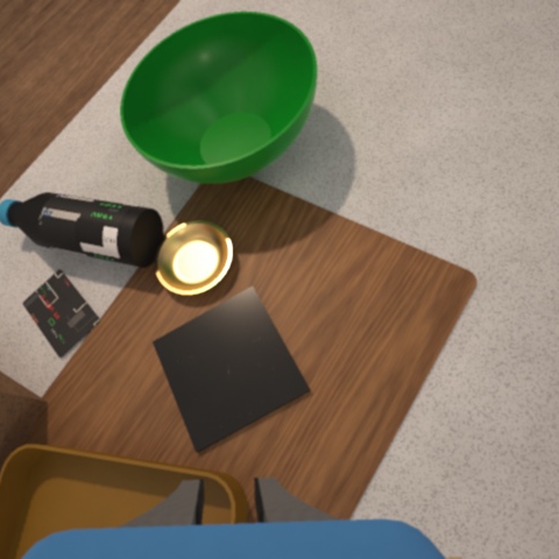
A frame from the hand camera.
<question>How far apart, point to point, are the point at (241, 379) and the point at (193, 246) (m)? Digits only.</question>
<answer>0.14</answer>
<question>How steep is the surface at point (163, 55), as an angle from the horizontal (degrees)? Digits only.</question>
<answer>81</answer>
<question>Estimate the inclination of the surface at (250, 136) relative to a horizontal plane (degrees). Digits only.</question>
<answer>0</answer>
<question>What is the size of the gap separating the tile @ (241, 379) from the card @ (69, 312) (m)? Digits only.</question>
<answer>0.07</answer>
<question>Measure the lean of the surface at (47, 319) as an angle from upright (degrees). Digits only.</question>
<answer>90</answer>
